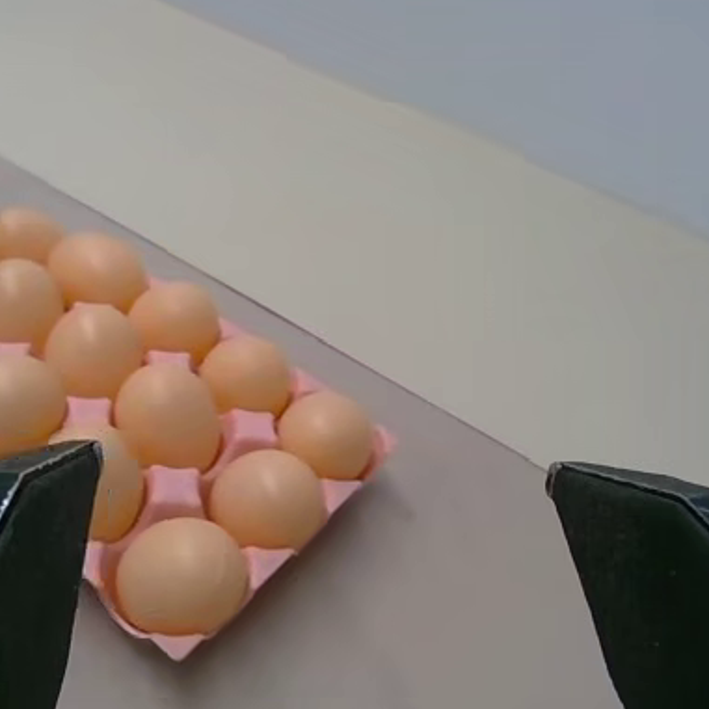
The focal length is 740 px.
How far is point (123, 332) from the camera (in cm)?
29.6
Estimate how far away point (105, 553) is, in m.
0.235
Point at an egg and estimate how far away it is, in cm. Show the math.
Location: (181, 583)
Edge pixels: (116, 576), (248, 576)
Apparent span = 248 − 116 = 132 px
Physical span ≈ 4.0 cm
Depth = focal length × physical span ÷ apparent span = 740 × 4.0 ÷ 132 = 22.4 cm
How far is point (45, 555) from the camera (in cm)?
7.8
